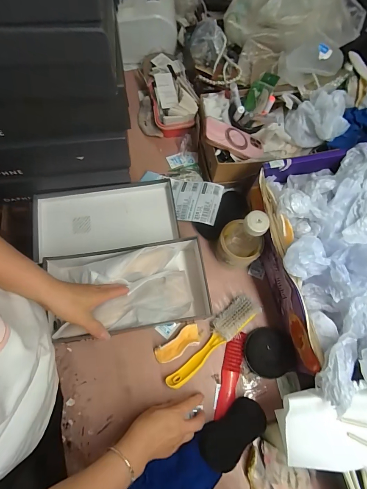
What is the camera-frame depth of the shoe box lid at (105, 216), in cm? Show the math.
Opposite edges: (33, 230), (174, 206)
Physical size across the line of sight ≈ 31.8 cm
Size in the image = √((174 − 33)² + (230 − 206)²) = 143 px
Focal length ≈ 280 px
Distance = focal length × physical size ÷ size in the image = 280 × 31.8 ÷ 143 = 62.3 cm
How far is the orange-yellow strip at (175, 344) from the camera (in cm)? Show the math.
Opposite edges: (155, 358), (198, 330)
Physical size across the line of sight ≈ 10.2 cm
Size in the image = √((198 − 155)² + (358 − 330)²) = 51 px
Distance = focal length × physical size ÷ size in the image = 280 × 10.2 ÷ 51 = 56.0 cm
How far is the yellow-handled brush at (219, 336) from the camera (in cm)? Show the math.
Opposite edges: (166, 385), (252, 299)
Physical size across the line of sight ≈ 23.6 cm
Size in the image = √((252 − 166)² + (385 − 299)²) = 122 px
Distance = focal length × physical size ÷ size in the image = 280 × 23.6 ÷ 122 = 54.2 cm
